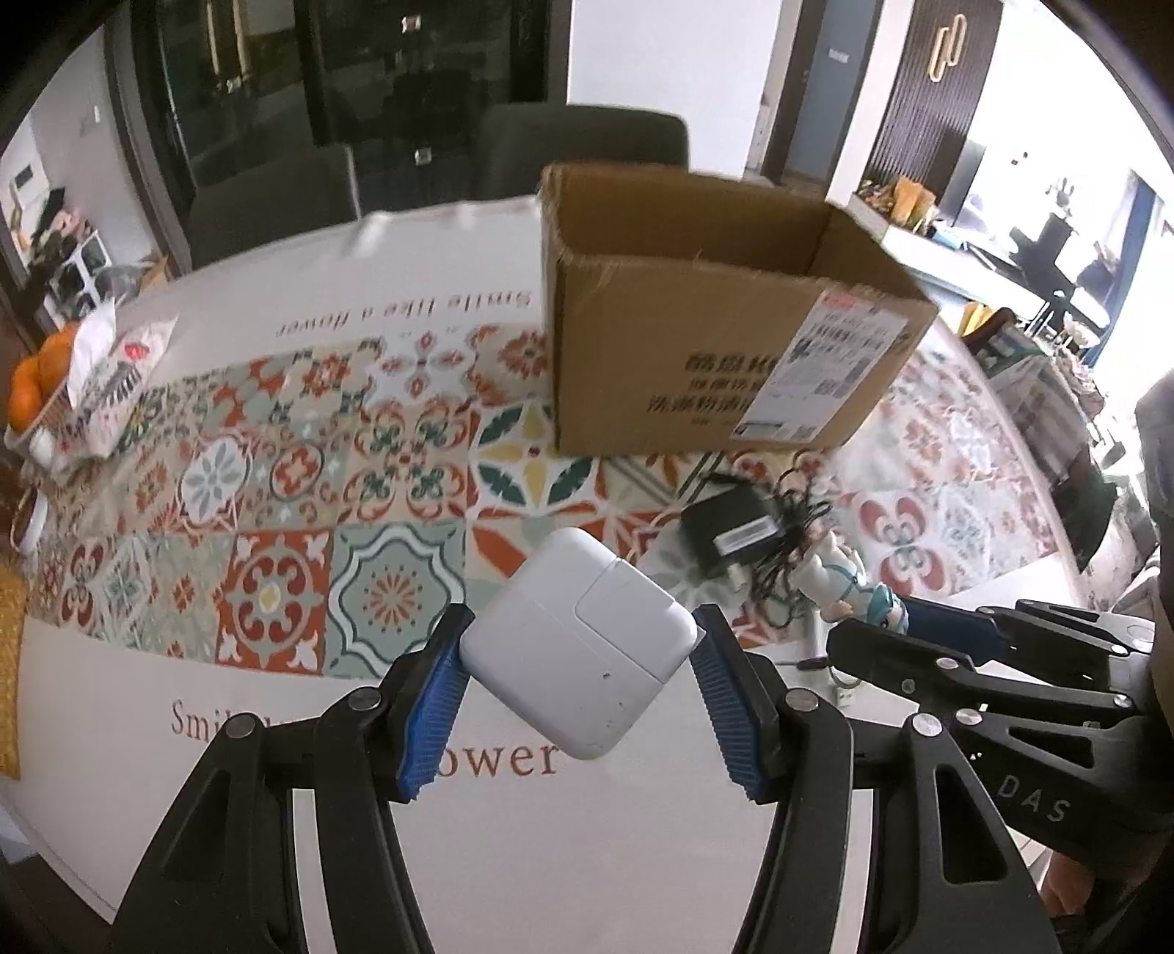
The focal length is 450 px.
Query: What's the minimum gripper opening that fits around the white power adapter? (in centimetres) Format: JSON
Result: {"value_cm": 4.3}
Query: Which of the white power adapter and the table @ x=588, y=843 is at the front, depth-wise? Format: JSON
Result: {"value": "white power adapter"}
